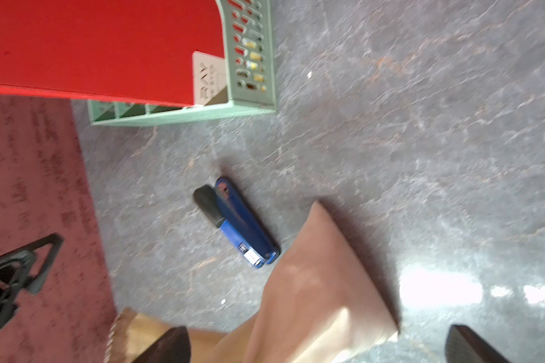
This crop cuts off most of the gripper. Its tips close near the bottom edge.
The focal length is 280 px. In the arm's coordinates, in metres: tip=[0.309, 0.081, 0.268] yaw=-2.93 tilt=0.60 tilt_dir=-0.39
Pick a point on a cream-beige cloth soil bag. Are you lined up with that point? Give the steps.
Cream-beige cloth soil bag: at (322, 318)
Spot straight below the gripper: (424, 204)
Gap right in the image ≈ -0.069 m
Gap up in the image ≈ -0.088 m
Image right, in the arm's axes = (cos(yaw), sin(yaw)) = (cos(-2.93), sin(-2.93)) = (-0.978, -0.210)
Image up, in the arm's axes = (-sin(yaw), cos(yaw)) = (0.210, -0.978)
Move = gap right · image right + gap up · image up = -0.069 · (-0.978, -0.210) + (-0.088) · (0.210, -0.978) = (0.049, 0.101) m
Goal = tip + move = (0.309, 0.081) + (0.049, 0.101) = (0.358, 0.182) m
Distance to move = √(0.049² + 0.101²) = 0.112 m
Lined up (within 0.02 m)? 0.112 ≥ 0.02, so no
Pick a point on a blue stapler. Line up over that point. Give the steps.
Blue stapler: at (218, 200)
Spot straight below the gripper: (424, 204)
Gap right in the image ≈ -0.285 m
Gap up in the image ≈ -0.016 m
Image right, in the arm's axes = (cos(yaw), sin(yaw)) = (cos(-2.93), sin(-2.93)) = (-0.978, -0.210)
Image up, in the arm's axes = (-sin(yaw), cos(yaw)) = (0.210, -0.978)
Move = gap right · image right + gap up · image up = -0.285 · (-0.978, -0.210) + (-0.016) · (0.210, -0.978) = (0.275, 0.075) m
Goal = tip + move = (0.309, 0.081) + (0.275, 0.075) = (0.584, 0.156) m
Distance to move = √(0.275² + 0.075²) = 0.285 m
Lined up before moving (within 0.02 m)? 0.285 ≥ 0.02, so no
